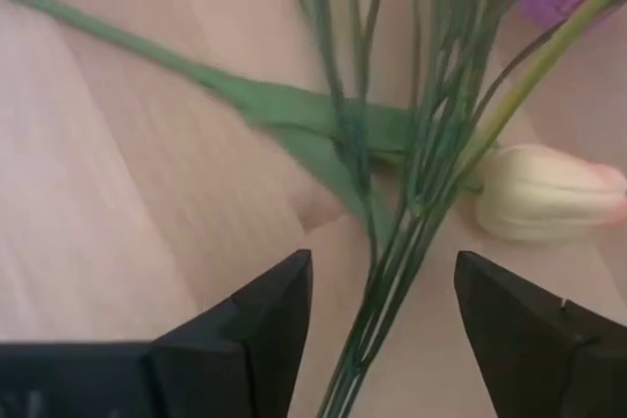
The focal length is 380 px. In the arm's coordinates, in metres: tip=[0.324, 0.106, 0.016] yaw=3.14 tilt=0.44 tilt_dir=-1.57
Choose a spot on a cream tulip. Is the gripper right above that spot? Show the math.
Cream tulip: pixel (552, 191)
Going straight down, the gripper lands at: (381, 264)
Error right in the picture ≈ 0.052 m
Error up in the picture ≈ 0.024 m
Picture right, in the arm's axes = (cos(yaw), sin(yaw)) = (cos(3.14), sin(3.14)) = (-1.000, 0.002)
Picture up, in the arm's axes = (-sin(yaw), cos(yaw)) = (-0.002, -1.000)
Move = error right × picture right + error up × picture up = 0.052 × (-1.000, 0.002) + 0.024 × (-0.002, -1.000) = (-0.052, -0.024) m
Target = tip + move = (0.324, 0.106) + (-0.052, -0.024) = (0.272, 0.082) m
Distance to move = √((-0.052)² + (-0.024)²) = 0.057 m
Lined up (within 0.02 m)? 0.057 ≥ 0.02, so no
